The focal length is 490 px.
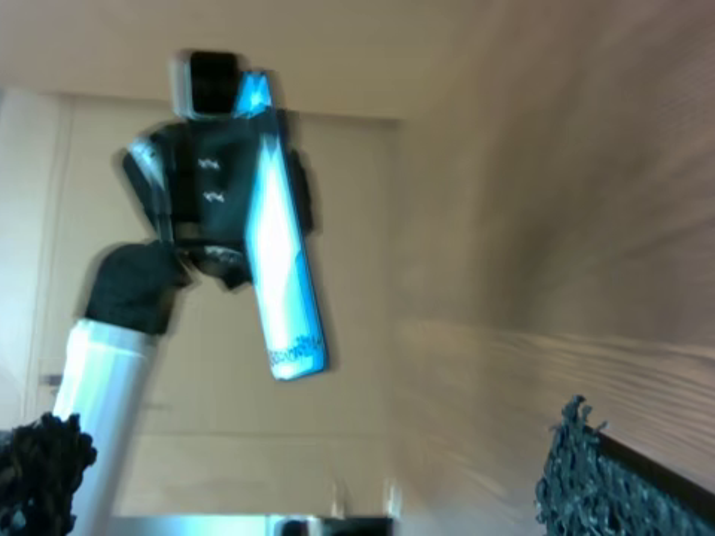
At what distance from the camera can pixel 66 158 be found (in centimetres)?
87.6

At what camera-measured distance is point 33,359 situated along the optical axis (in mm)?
842

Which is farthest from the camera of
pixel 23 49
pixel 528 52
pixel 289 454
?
pixel 289 454

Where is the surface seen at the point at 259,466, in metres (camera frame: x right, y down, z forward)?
(-0.194, 0.394, 0.944)

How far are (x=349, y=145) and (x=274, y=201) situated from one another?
76.4 cm

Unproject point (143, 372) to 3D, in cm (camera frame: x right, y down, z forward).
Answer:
(-15.8, 7.8, 34.5)

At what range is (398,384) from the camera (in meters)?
0.89

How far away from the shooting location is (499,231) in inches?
20.64

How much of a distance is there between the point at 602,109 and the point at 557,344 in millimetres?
187

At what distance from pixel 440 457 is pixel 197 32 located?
2.183 ft

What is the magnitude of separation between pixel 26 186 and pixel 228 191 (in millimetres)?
819

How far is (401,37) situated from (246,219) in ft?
1.57

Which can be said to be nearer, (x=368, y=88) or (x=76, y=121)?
(x=368, y=88)

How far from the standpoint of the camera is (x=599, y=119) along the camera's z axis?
0.37 metres

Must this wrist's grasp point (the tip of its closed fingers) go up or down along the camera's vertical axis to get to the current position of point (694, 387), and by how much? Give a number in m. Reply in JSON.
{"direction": "down", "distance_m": 0.033}

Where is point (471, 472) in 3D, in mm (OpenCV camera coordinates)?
(132, 239, 575)

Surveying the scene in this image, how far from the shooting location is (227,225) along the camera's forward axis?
27.4 cm

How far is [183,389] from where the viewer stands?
93.0 centimetres

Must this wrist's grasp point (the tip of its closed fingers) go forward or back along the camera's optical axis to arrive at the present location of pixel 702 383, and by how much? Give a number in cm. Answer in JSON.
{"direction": "forward", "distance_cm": 18.7}

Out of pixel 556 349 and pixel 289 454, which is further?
pixel 289 454

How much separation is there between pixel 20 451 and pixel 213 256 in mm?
287

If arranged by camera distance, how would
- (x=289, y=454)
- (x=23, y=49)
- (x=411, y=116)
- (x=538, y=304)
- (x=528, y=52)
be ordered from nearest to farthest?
(x=538, y=304) → (x=528, y=52) → (x=23, y=49) → (x=411, y=116) → (x=289, y=454)

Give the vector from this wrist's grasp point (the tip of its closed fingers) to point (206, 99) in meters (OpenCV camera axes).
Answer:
(-0.092, -0.146, 0.216)

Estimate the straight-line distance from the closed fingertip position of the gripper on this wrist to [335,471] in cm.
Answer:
93.8

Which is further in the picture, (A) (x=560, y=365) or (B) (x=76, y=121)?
(B) (x=76, y=121)

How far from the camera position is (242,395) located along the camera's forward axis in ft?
3.09

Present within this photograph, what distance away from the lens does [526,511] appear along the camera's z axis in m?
0.45
